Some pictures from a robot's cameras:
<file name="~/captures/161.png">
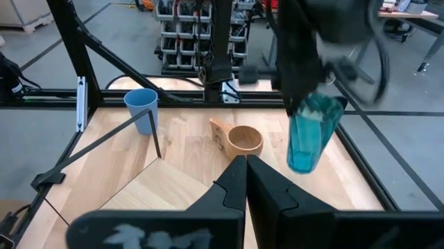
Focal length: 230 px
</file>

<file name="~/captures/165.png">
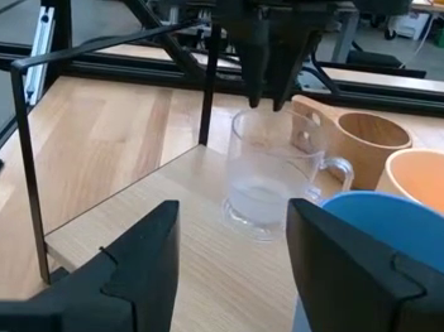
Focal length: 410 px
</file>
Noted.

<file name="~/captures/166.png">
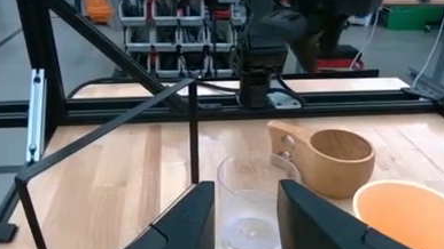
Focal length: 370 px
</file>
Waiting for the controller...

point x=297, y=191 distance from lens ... 95 mm
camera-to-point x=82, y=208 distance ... 460 mm
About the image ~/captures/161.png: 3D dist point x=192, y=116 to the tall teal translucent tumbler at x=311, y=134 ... 367 mm
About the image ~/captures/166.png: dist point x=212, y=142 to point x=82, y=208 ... 234 mm
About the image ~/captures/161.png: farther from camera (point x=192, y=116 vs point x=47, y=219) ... point x=192, y=116
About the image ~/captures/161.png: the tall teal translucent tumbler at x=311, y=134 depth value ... 424 mm
